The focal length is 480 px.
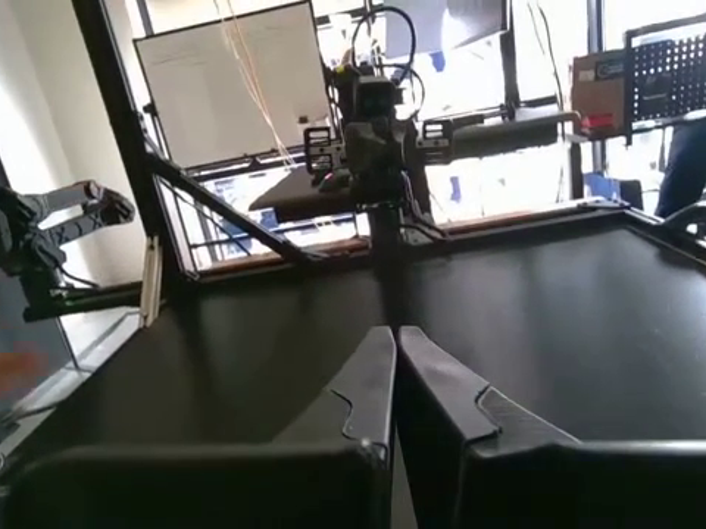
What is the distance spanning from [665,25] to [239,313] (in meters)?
2.466

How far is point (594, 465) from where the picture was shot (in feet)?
0.116

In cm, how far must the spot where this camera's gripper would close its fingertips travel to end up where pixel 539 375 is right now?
34.8

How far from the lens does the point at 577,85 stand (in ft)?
7.486

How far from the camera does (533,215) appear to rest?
812 millimetres

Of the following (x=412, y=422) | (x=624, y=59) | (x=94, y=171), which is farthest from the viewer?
(x=94, y=171)

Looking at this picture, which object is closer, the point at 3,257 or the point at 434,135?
the point at 434,135

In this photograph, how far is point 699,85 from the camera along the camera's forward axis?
7.352 ft

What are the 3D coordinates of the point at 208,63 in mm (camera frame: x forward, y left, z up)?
(3601, 1093, 1515)

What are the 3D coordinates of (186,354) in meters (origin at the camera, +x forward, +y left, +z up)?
(0.581, 0.203, -0.110)

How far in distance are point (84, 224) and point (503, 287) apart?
2.470 feet

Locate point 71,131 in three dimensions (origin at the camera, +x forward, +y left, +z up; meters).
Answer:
(3.012, 1.789, 0.845)

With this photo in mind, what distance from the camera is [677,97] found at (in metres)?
2.262

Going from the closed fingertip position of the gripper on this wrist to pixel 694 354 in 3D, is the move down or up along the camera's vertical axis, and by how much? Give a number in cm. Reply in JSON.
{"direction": "down", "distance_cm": 5.7}

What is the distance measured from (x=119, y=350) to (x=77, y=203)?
381 millimetres

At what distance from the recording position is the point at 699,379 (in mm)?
370

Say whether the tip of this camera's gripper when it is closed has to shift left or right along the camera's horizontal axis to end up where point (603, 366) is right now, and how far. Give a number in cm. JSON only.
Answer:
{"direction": "right", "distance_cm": 20.4}

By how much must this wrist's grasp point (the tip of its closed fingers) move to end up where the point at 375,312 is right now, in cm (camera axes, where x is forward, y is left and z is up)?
(48.9, -1.9, -4.0)

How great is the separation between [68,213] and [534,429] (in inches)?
39.28

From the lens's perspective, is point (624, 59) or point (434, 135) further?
point (624, 59)

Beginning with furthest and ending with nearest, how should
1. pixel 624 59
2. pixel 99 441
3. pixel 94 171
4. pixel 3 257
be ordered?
pixel 94 171 > pixel 624 59 > pixel 3 257 > pixel 99 441

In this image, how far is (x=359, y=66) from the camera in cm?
62.7

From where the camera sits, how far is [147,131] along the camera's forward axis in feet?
2.482

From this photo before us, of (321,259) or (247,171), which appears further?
(247,171)

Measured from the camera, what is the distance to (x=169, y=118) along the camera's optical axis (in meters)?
3.770

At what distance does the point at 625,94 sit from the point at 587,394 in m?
2.359

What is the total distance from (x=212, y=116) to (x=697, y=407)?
150.92 inches
